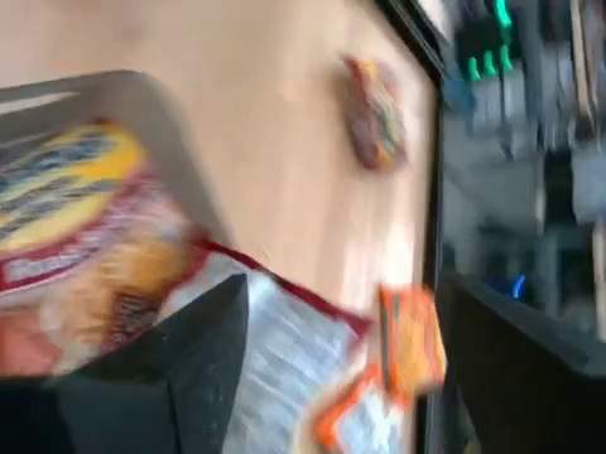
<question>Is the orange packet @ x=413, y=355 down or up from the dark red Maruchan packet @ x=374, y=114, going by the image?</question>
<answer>Down.</answer>
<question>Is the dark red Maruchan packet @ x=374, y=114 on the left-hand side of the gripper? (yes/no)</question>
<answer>No.</answer>
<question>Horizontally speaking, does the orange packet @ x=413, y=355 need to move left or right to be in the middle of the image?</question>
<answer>Left.</answer>
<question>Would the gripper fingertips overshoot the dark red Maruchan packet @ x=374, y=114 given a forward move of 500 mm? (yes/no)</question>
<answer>Yes.</answer>
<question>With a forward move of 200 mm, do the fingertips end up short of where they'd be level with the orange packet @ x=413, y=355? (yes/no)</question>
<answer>Yes.</answer>
